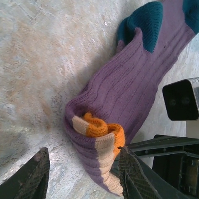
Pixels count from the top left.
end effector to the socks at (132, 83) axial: 78 mm
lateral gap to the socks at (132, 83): right by 47 mm
